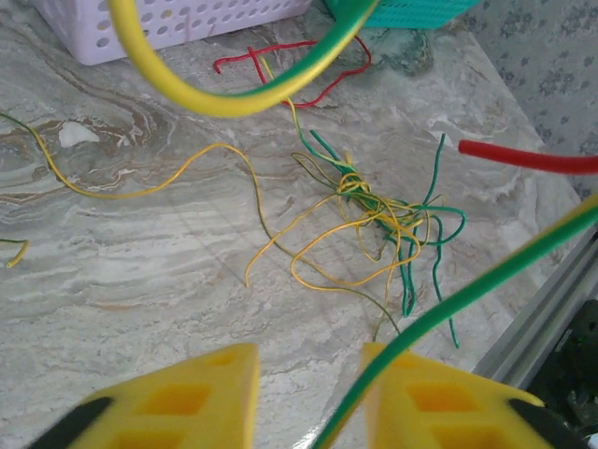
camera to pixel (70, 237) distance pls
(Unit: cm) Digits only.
20.8
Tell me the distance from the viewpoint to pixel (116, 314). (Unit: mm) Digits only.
205
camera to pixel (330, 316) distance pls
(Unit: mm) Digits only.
269
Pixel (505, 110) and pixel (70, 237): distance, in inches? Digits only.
21.9
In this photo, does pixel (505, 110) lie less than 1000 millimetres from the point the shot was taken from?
yes
